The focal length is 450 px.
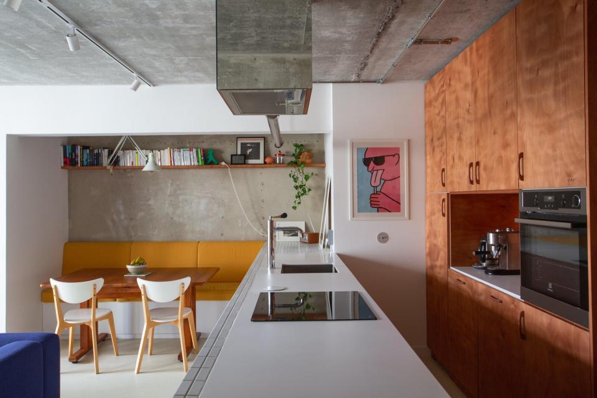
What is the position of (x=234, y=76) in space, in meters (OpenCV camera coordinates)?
(-0.30, -0.58, 2.13)

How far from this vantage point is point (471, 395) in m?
3.00

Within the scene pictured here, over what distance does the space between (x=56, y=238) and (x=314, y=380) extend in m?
4.92

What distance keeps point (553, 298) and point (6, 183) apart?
4591 mm

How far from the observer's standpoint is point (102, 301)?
497 cm

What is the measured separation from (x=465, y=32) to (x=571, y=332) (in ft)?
6.32

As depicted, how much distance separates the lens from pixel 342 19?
8.82ft

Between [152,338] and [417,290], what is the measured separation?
251 centimetres

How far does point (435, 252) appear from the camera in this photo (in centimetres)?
379

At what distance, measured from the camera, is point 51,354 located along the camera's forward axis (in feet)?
9.29

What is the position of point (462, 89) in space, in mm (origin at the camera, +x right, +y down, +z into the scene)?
(1109, -736, 3053)

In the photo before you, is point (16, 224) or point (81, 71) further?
point (16, 224)

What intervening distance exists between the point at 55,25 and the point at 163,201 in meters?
2.94

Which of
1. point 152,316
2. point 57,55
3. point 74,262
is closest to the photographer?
point 57,55

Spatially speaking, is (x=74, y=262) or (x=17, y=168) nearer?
(x=17, y=168)

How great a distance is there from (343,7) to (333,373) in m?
1.99

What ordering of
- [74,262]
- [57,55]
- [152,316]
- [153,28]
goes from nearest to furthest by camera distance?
[153,28] → [57,55] → [152,316] → [74,262]

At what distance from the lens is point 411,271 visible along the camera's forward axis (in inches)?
160

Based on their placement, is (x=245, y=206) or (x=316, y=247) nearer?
(x=316, y=247)

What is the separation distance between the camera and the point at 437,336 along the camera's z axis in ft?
12.3

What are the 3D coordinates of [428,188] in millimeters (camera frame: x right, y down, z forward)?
(1136, -95, 3951)

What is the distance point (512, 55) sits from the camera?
2.36 m

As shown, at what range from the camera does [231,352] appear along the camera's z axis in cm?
147
